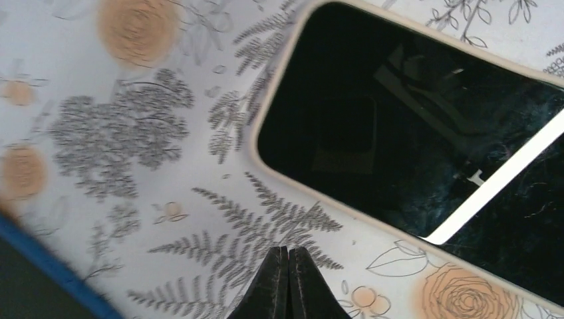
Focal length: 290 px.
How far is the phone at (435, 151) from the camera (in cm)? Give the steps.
Physical size ≈ 7.2 cm
Endpoints: (400, 229), (481, 51)
Apparent size = √((481 − 400)² + (229 − 51)²) = 196 px
Distance from the camera = focal length × physical size ÷ apparent size = 290 × 7.2 ÷ 196 = 10.7 cm
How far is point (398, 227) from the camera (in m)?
0.113
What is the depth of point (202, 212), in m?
0.140
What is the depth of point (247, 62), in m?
0.127
